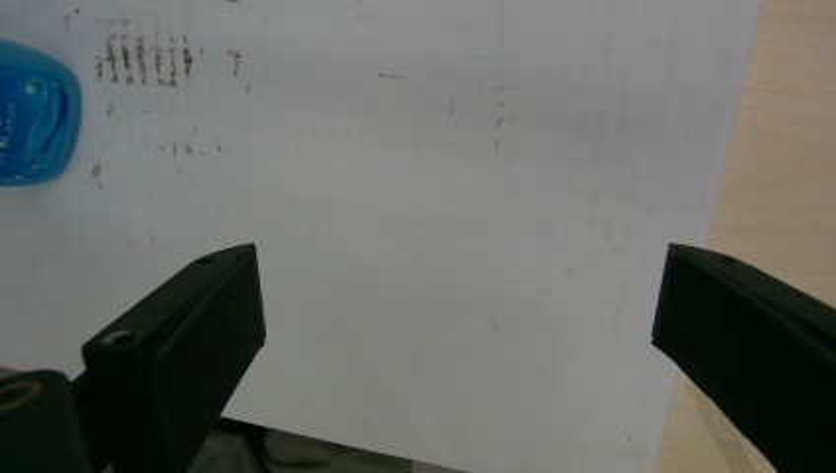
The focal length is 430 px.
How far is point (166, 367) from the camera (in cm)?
6.1
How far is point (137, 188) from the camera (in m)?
0.285
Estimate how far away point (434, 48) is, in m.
0.234
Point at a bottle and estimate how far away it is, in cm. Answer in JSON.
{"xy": [32, 111], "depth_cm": 25.7}
